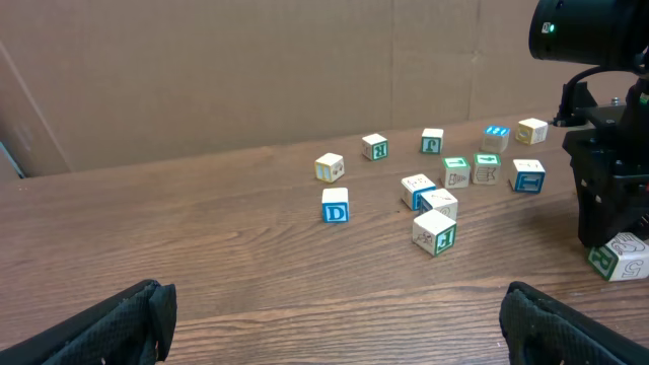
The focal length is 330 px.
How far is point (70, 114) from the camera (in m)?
0.604
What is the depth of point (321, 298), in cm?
29.9
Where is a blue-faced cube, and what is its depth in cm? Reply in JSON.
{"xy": [335, 196], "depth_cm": 38.6}
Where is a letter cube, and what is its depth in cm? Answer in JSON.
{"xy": [433, 226], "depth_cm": 32.5}
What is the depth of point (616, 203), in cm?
23.8
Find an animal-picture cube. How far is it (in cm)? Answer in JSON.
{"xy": [418, 184], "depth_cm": 39.4}
